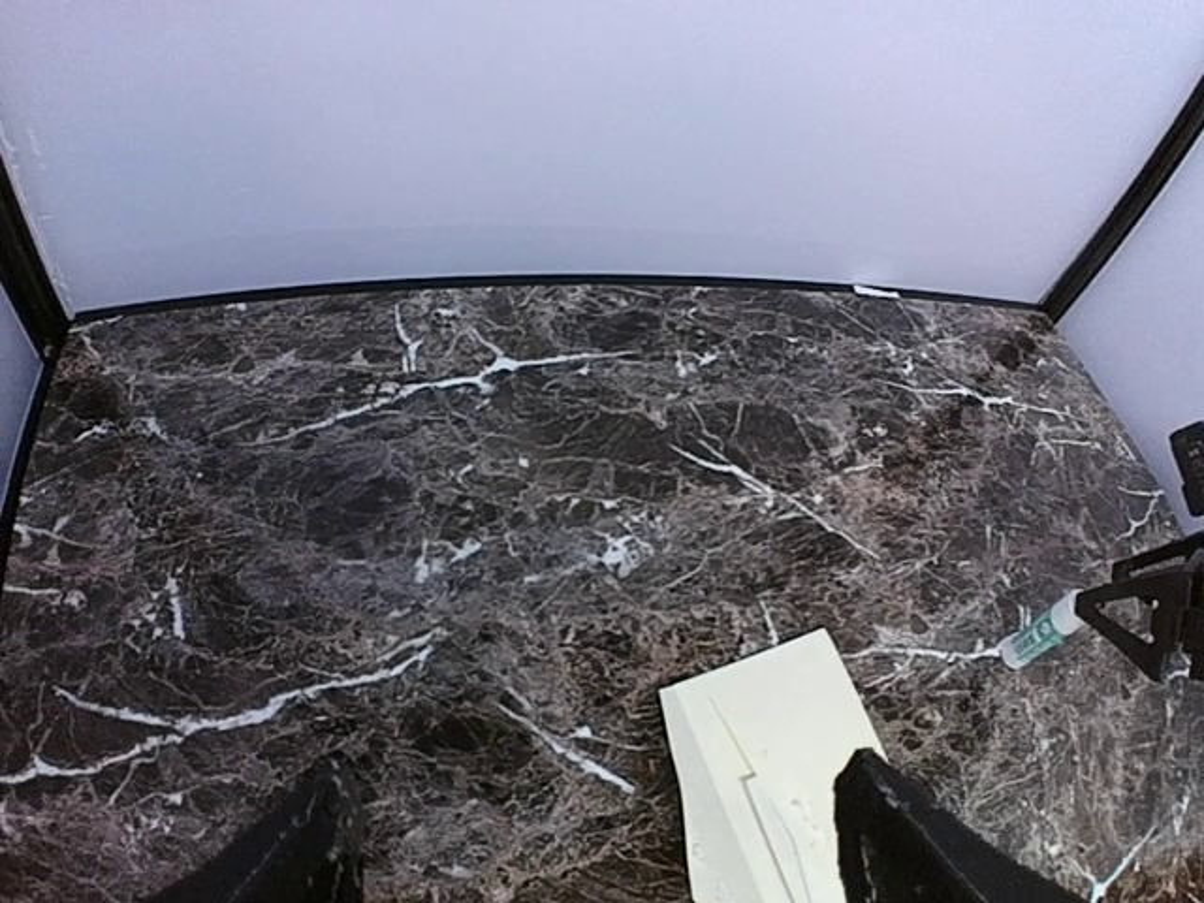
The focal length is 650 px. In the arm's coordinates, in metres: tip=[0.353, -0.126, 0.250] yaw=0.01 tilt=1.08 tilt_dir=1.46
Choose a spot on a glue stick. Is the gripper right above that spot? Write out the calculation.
Glue stick: at (1060, 621)
Going straight down, the gripper lands at: (493, 849)
Offset right in the image ≈ 0.360 m
Offset up in the image ≈ 0.105 m
Image right, in the arm's axes = (cos(yaw), sin(yaw)) = (cos(0.01), sin(0.01)) = (1.000, 0.010)
Image up, in the arm's axes = (-sin(yaw), cos(yaw)) = (-0.010, 1.000)
Move = offset right × image right + offset up × image up = 0.360 × (1.000, 0.010) + 0.105 × (-0.010, 1.000) = (0.359, 0.109) m
New position = tip + move = (0.353, -0.126) + (0.359, 0.109) = (0.712, -0.017) m
Distance to move = √(0.359² + 0.109²) = 0.375 m
Lined up (within 0.02 m)? 0.375 ≥ 0.02, so no
